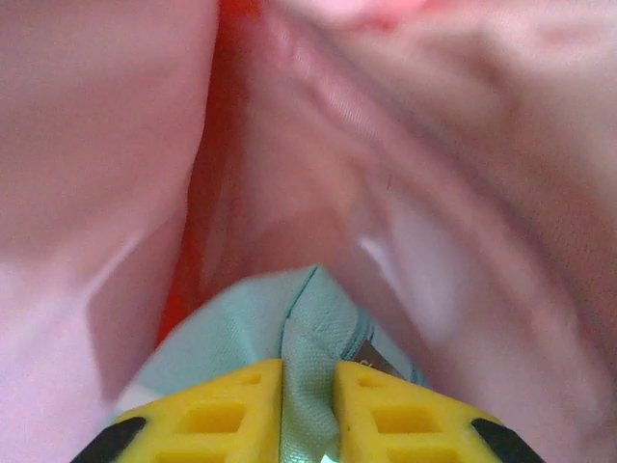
<question>Can you tell me how I should move the hand, sideways, vertically and forward or back, to get to the light-blue fabric pouch near (240, 328)? Use centimetres. No need to be exact.</question>
<answer>2 cm left, then 1 cm up, then 1 cm forward.</answer>
